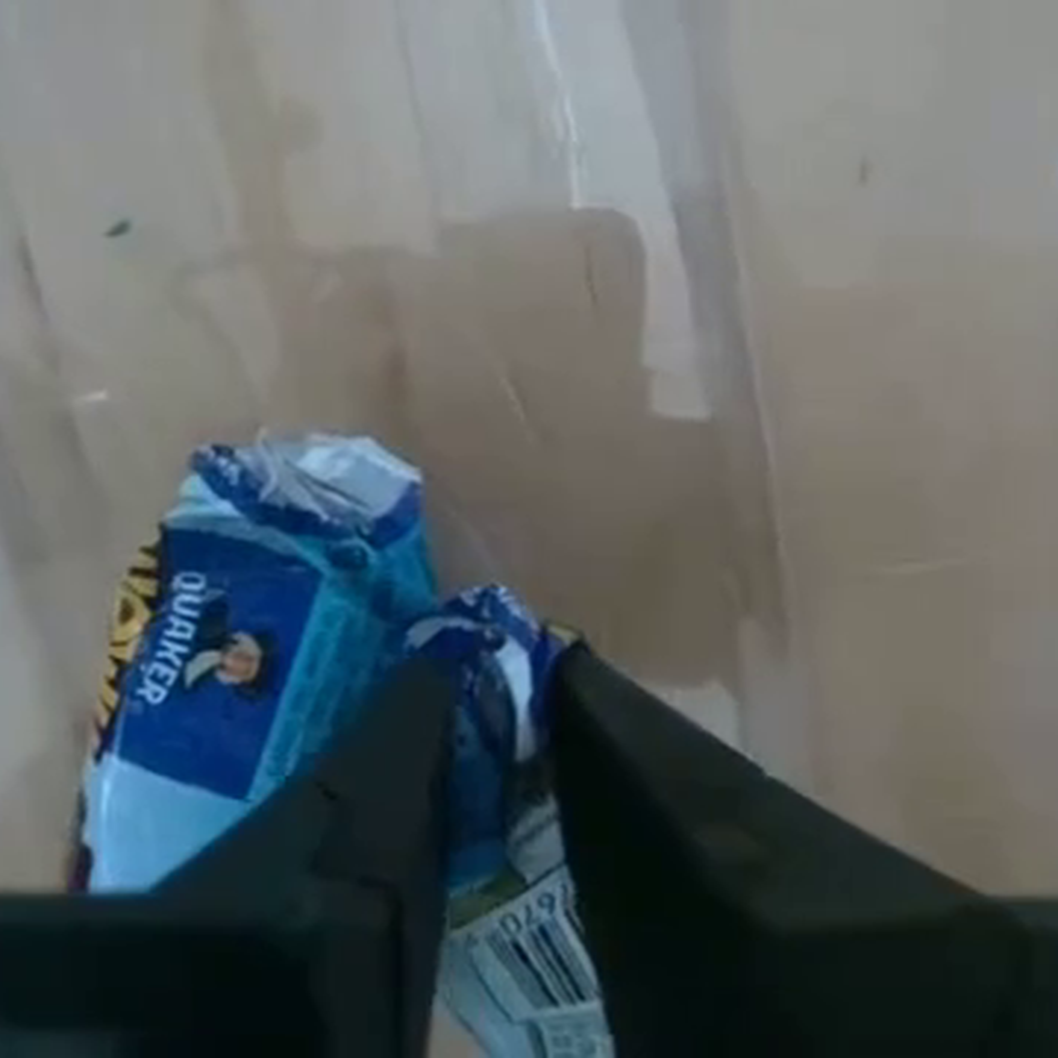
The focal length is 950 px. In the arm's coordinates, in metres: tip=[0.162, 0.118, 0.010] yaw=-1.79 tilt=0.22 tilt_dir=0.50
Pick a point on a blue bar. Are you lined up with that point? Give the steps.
Blue bar: at (221, 692)
Going straight down, the gripper lands at: (513, 685)
Offset right in the image ~ -0.029 m
Offset up in the image ~ 0.003 m
Image right, in the arm's axes = (cos(yaw), sin(yaw)) = (cos(-1.79), sin(-1.79)) = (-0.217, -0.976)
Image up, in the arm's axes = (-sin(yaw), cos(yaw)) = (0.976, -0.217)
Move = offset right * image right + offset up * image up = -0.029 * (-0.217, -0.976) + 0.003 * (0.976, -0.217) = (0.009, 0.028) m
Goal = tip + move = (0.162, 0.118) + (0.009, 0.028) = (0.171, 0.146) m
Length of the move = sqrt(0.009**2 + 0.028**2) = 0.029 m
Lined up (within 0.02 m)? 0.029 >= 0.02, so no
